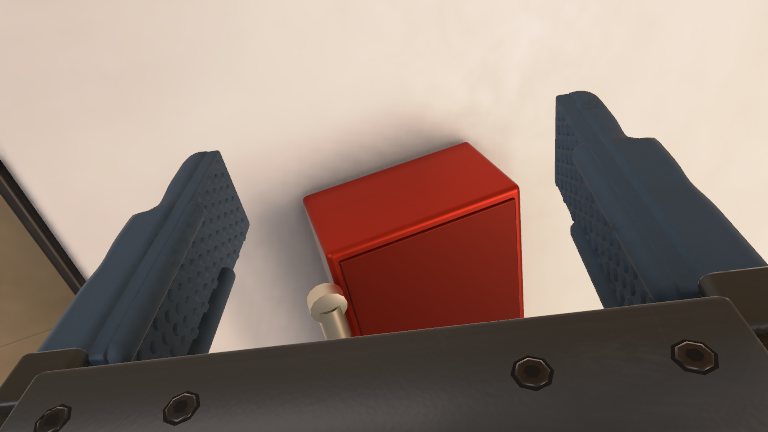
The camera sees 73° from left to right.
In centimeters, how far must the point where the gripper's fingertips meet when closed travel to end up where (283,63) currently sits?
18.8

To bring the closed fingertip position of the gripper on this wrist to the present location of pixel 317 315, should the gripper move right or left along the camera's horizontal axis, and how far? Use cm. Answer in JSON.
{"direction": "left", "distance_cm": 4.0}

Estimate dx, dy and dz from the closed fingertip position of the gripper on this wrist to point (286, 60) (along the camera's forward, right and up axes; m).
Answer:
(0.159, -0.060, 0.079)

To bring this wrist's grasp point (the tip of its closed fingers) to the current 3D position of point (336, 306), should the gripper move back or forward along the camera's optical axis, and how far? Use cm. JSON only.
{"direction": "forward", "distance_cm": 14.5}

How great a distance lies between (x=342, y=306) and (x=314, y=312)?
16mm

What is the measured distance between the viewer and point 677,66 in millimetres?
415

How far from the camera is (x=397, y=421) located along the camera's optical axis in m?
0.058

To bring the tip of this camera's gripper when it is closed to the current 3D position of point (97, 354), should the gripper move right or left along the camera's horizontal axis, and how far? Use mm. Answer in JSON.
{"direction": "left", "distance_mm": 52}

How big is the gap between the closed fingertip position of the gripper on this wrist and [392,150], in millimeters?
218

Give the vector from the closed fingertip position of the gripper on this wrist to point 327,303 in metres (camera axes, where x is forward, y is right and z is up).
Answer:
(0.142, -0.034, -0.065)

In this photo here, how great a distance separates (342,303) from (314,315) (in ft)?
0.057

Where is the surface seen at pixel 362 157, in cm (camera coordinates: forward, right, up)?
(36.3, -1.5, 4.1)

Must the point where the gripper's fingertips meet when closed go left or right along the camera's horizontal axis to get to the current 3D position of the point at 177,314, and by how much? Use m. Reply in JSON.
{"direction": "left", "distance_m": 0.048}

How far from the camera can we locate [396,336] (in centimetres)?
6.8

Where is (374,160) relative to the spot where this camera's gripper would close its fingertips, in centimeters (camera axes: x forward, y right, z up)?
(21.5, -0.8, 2.4)

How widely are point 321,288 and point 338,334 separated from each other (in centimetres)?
3.1

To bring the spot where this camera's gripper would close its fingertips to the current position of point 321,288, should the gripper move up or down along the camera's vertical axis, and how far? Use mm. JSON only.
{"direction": "down", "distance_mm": 57}

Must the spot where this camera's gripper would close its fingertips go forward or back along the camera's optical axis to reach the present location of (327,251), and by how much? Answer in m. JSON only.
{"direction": "forward", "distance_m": 0.153}

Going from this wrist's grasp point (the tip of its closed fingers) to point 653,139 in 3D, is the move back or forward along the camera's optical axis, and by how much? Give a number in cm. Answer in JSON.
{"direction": "back", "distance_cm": 4.1}

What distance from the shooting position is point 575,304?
0.533 m
